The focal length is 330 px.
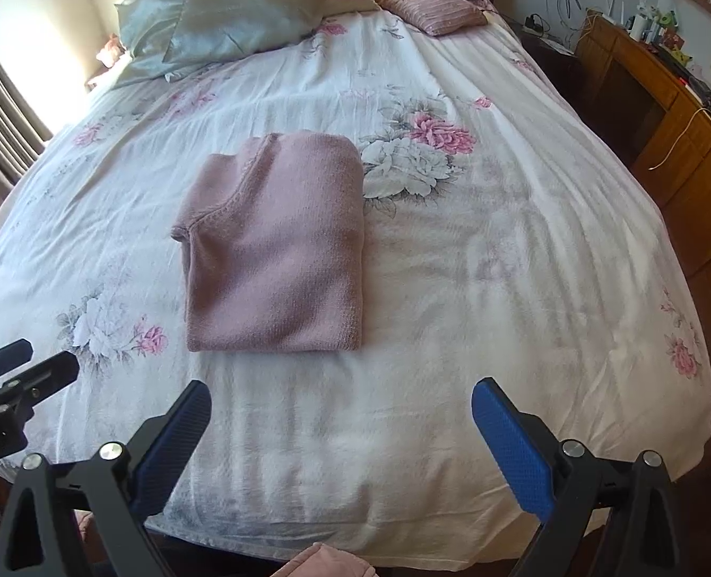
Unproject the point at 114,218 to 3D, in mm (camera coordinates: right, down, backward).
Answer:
(-417, -123, -445)

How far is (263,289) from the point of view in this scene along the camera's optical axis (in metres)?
0.34

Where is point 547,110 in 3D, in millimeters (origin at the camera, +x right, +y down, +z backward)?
(463, -421, -592)

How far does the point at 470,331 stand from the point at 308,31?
87.9 cm

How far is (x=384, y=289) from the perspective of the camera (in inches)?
15.01

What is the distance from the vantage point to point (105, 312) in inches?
14.64

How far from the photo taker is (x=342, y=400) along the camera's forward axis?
33.4 cm

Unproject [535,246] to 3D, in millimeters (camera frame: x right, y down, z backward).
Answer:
(257, -59, -412)

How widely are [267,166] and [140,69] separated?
0.81 m

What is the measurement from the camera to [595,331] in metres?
0.36

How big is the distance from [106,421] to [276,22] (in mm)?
956

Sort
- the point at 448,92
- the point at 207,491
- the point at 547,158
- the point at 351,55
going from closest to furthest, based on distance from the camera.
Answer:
the point at 207,491 → the point at 547,158 → the point at 448,92 → the point at 351,55

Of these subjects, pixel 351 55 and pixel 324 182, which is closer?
pixel 324 182

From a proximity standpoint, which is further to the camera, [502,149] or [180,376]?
[502,149]

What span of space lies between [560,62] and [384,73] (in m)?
1.54

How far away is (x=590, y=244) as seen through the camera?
1.365 feet

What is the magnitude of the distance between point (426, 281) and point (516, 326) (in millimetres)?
126

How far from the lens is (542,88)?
0.67m

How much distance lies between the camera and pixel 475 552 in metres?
0.28

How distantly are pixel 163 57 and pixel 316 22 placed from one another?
1.470 ft

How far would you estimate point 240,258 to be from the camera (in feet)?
1.15

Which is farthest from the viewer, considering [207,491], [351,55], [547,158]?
[351,55]

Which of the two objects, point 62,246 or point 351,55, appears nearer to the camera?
point 62,246
